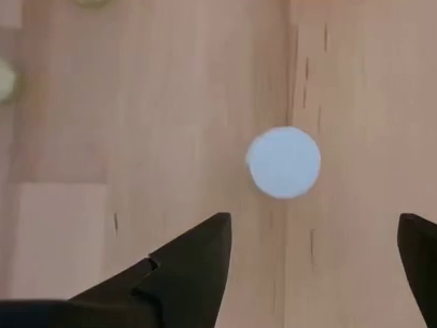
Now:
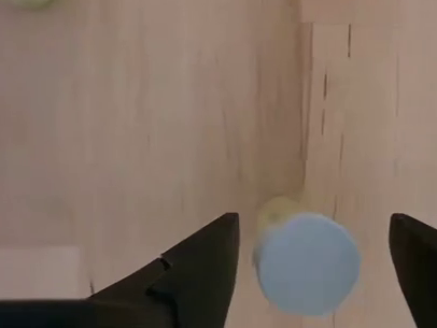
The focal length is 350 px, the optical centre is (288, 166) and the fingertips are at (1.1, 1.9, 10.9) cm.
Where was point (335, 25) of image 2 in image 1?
[314, 25]
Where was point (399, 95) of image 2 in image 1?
[365, 80]
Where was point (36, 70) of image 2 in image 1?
[90, 50]
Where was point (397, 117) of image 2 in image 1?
[363, 97]
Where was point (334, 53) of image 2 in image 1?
[314, 47]
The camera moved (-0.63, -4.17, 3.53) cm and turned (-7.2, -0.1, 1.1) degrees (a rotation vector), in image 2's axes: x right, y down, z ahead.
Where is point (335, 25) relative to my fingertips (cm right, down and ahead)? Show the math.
Match in image 1: (314, 25)
Lens distortion: small
Corrected for the turn = (314, 25) rotated by (7.2, 0.1, -1.1) degrees = (313, -30)
Parallax in y = -30 - 25 = -55 px
Pixels from centre = -30 - 166 = -196 px
Depth = (focal length · move down - pixels from centre · move ahead) / parallax = (350 · (-4.17) - (-196) · 3.53) / (-55) = (-1459.5 - (-691.88)) / (-55) = -767.62 / (-55) = 14.0 cm
Right of the camera = (x - centre x) · depth / focal length = (335 - 288) · 14.0 / 350 = 1.9 cm
Down from the camera = (y - centre y) · depth / focal length = (25 - 166) · 14.0 / 350 = -5.6 cm
Offset = (right, down, depth) - fingertips = (1.9, -5.6, 14.0) - (1.1, 1.9, 10.9) = (0.8, -7.5, 3.1) cm
If I closed now, would that point be between the fingertips? no
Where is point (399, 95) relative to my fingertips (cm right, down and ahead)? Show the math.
Match in image 1: (365, 80)
Lens distortion: small
Corrected for the turn = (365, 80) rotated by (7.2, 0.1, -1.1) degrees = (367, 30)
Parallax in y = 30 - 95 = -65 px
Pixels from centre = 30 - 166 = -136 px
Depth = (focal length · move down - pixels from centre · move ahead) / parallax = (350 · (-4.17) - (-136) · 3.53) / (-65) = (-1459.5 - (-480.08)) / (-65) = -979.42 / (-65) = 15.1 cm
Right of the camera = (x - centre x) · depth / focal length = (399 - 288) · 15.1 / 350 = 4.8 cm
Down from the camera = (y - centre y) · depth / focal length = (95 - 166) · 15.1 / 350 = -3.1 cm
Offset = (right, down, depth) - fingertips = (4.8, -3.1, 15.1) - (1.1, 1.9, 10.9) = (3.7, -5.0, 4.2) cm
If I closed now, would that point be between the fingertips? no
